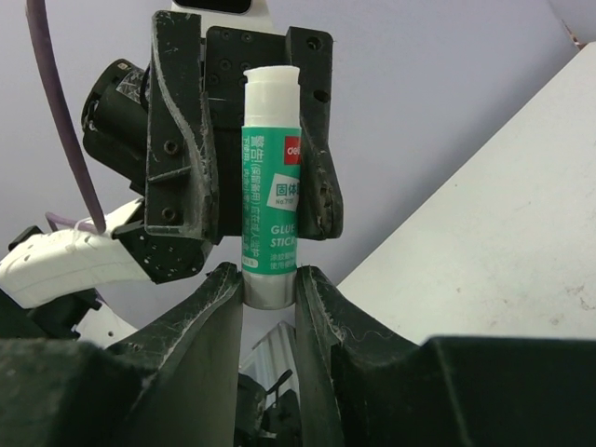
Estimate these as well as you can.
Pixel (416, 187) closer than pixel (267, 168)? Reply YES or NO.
NO

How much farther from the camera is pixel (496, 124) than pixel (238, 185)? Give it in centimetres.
57.3 cm

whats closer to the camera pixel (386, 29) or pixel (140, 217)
Pixel (140, 217)

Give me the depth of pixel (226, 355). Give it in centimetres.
9.9 cm

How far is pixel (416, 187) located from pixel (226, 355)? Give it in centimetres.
73.0 cm

